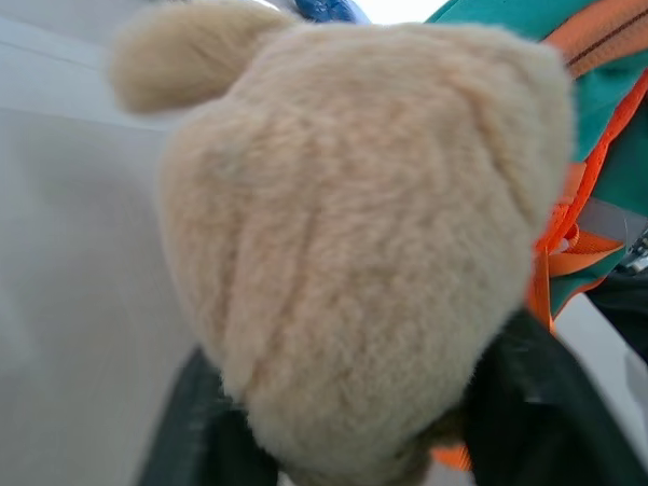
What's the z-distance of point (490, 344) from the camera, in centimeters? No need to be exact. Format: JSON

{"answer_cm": 6}

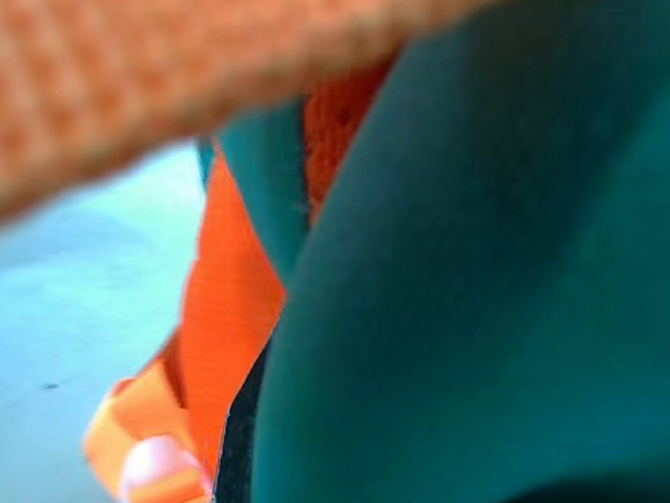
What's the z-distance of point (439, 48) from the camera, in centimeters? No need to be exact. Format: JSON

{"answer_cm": 6}

